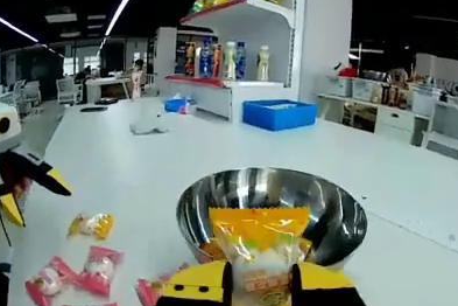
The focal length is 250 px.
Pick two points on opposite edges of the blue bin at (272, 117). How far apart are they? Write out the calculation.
Physical span ≈ 31.8 cm
Edge pixels: (242, 115), (316, 115)
Span in pixels = 316 - 242 = 74 px
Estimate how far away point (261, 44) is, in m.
1.215
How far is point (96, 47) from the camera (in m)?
5.489
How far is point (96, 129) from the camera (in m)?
0.814
